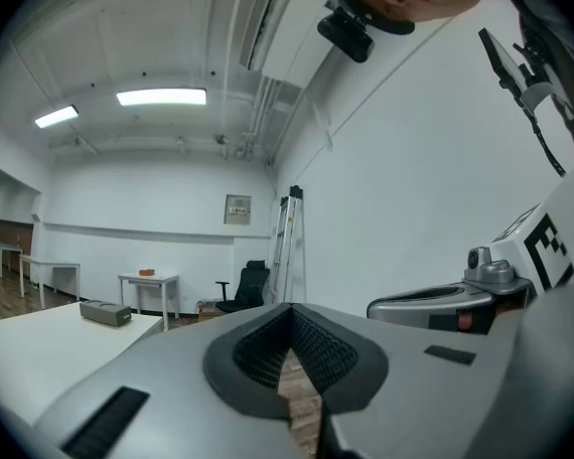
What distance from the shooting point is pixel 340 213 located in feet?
3.787

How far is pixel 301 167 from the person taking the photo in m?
1.841

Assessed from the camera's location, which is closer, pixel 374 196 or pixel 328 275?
pixel 374 196

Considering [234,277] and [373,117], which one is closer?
[373,117]

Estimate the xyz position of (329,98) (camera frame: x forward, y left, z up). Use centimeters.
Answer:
(125.9, -43.7, 136.4)

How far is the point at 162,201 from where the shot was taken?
86.28 inches

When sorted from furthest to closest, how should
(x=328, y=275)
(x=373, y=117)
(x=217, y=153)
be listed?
(x=217, y=153) → (x=328, y=275) → (x=373, y=117)

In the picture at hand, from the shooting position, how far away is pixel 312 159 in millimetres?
1591

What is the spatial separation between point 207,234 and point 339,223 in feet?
7.037

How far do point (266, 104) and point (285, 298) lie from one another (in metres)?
2.492

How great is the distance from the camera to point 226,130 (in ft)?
7.460

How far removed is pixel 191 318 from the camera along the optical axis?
6.870 feet

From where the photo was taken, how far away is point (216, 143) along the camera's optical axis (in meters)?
2.239

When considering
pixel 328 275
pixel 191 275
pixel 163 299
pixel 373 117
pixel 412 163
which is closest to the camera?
pixel 412 163

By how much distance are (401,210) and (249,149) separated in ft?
8.754

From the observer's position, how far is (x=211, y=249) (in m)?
2.470

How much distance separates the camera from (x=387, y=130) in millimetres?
731

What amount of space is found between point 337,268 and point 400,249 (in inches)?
21.42

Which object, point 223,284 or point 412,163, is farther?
point 223,284

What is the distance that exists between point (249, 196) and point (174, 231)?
143.1cm

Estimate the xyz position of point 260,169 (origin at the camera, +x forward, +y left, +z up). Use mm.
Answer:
(2923, 536, 1202)

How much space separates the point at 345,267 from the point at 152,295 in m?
2.952

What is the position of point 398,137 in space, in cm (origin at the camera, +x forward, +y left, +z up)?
(67.0, -62.7, 52.4)
